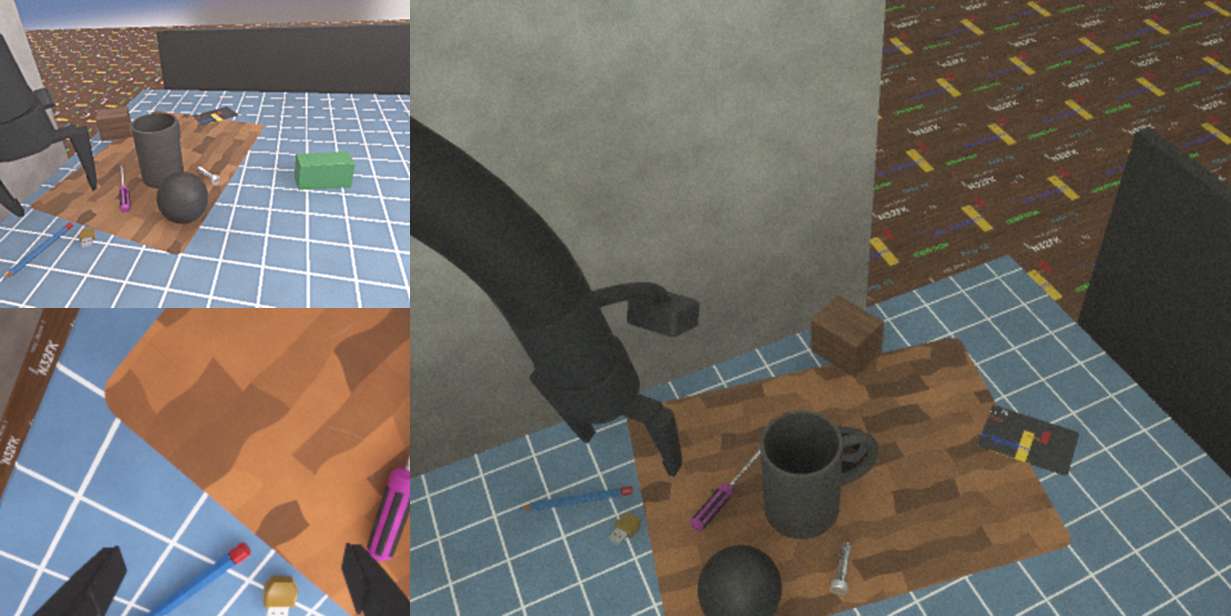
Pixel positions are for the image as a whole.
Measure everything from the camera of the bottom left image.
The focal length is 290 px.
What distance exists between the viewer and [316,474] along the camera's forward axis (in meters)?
0.136

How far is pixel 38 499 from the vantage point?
15.1 centimetres

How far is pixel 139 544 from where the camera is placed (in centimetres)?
15.5

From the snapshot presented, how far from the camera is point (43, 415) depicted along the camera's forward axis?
140 millimetres

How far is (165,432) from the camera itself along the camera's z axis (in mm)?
137

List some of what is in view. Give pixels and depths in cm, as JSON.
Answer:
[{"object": "USB stick", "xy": [279, 596], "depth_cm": 14.8}, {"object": "pencil", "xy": [186, 590], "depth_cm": 15.3}, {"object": "screwdriver", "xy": [407, 477], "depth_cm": 12.0}]

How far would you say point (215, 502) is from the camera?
0.145 meters

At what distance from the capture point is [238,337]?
0.124 m

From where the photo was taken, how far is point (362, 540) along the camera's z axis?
0.473ft

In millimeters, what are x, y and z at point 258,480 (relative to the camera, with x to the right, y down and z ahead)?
(27, 10, 140)

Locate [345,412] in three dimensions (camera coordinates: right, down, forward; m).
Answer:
(0.064, -0.022, 0.127)
